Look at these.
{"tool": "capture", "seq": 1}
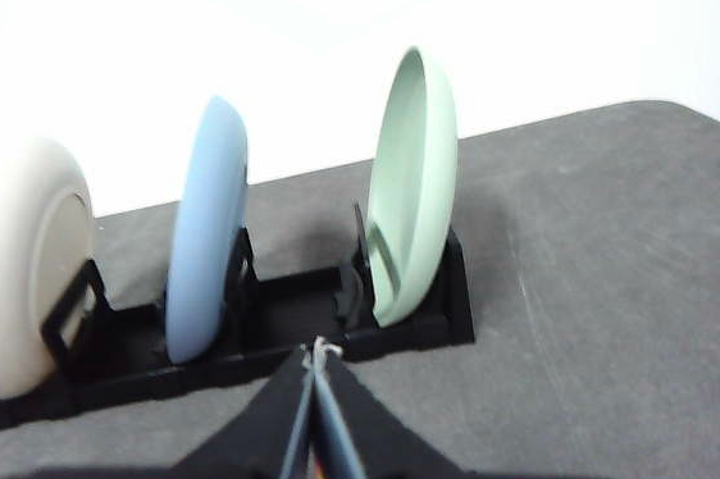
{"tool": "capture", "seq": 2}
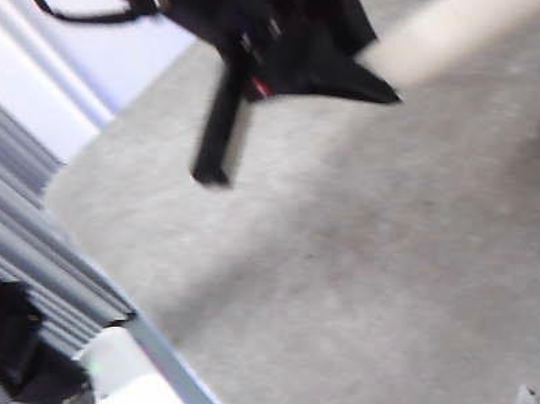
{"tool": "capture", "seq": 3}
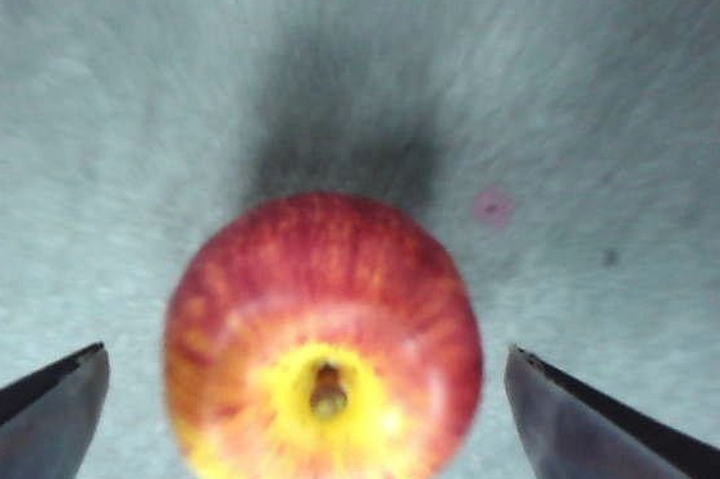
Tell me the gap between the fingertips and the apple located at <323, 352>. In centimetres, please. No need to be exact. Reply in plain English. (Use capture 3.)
2 centimetres from the fingertips.
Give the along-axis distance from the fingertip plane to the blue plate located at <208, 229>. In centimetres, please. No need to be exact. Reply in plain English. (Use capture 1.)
22 centimetres or so.
